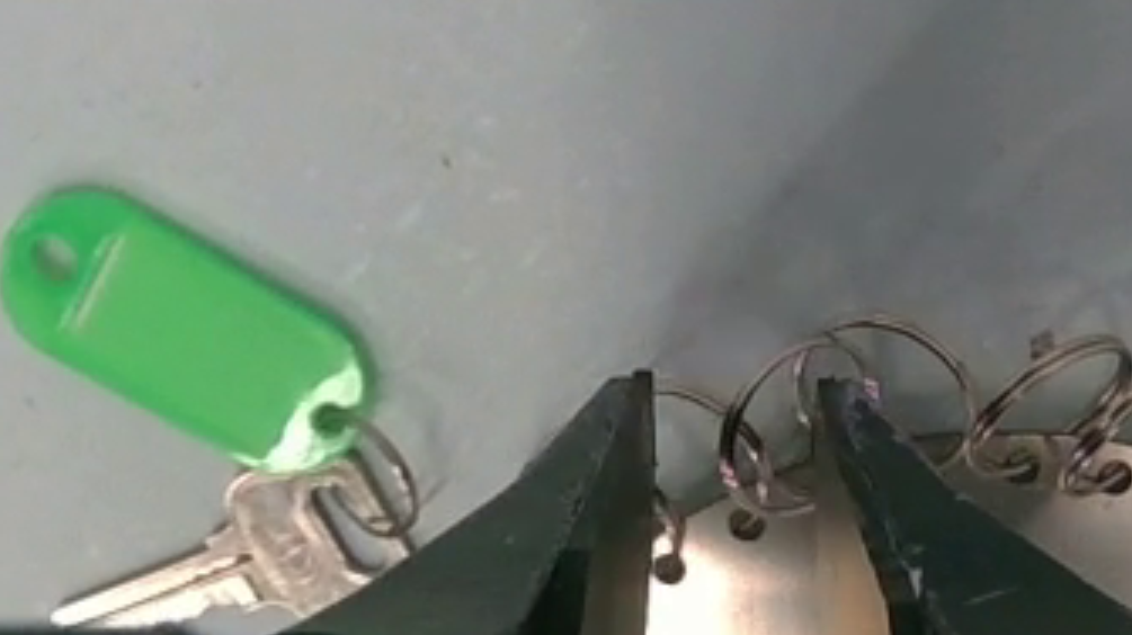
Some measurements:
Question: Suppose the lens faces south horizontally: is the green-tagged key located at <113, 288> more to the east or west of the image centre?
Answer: east

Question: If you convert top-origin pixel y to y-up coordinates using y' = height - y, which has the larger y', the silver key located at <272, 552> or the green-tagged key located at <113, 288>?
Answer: the green-tagged key

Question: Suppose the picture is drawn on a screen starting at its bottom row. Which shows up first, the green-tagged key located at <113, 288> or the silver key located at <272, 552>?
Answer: the silver key

